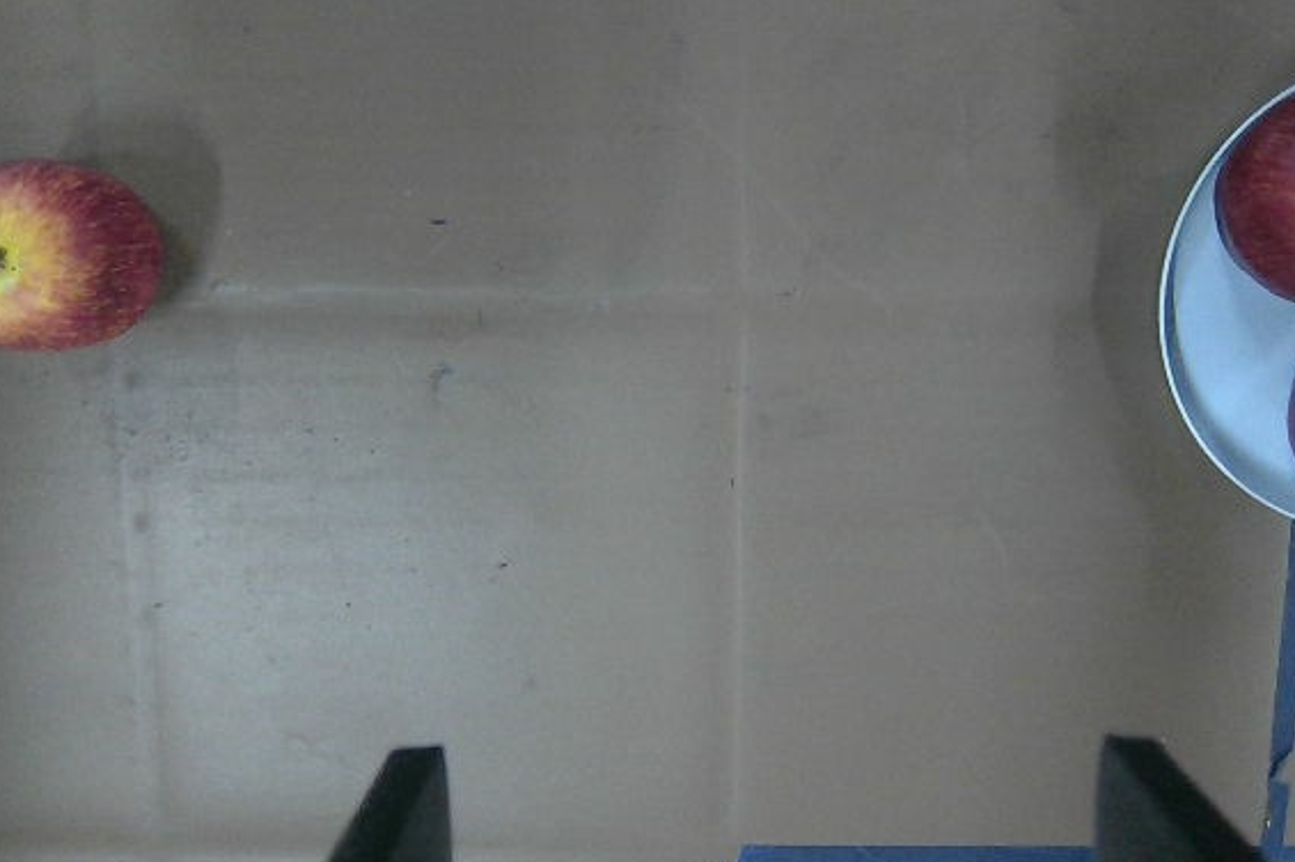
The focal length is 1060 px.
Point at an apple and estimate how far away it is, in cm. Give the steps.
Pixel: (53, 239)
Edge pixels: (56, 161), (56, 349)
Apparent size = 349 - 161 = 188 px
Actual size: about 6.6 cm
Depth = focal length * actual size / apparent size = 1060 * 6.6 / 188 = 37.2 cm
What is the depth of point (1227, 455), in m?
0.414
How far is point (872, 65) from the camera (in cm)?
40.8
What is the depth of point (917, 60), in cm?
40.8
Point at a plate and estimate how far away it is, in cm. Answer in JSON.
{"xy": [1236, 342], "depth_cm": 41.4}
